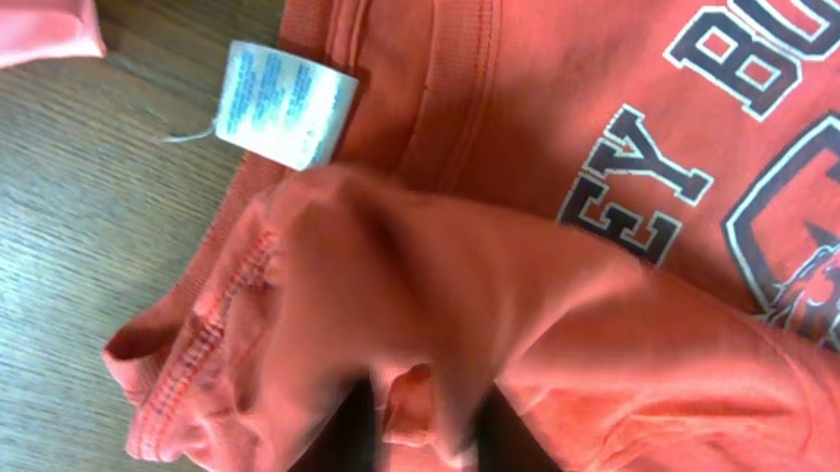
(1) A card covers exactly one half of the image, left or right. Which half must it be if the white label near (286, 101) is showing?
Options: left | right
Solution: right
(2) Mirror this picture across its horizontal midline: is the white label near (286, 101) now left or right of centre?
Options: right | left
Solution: left
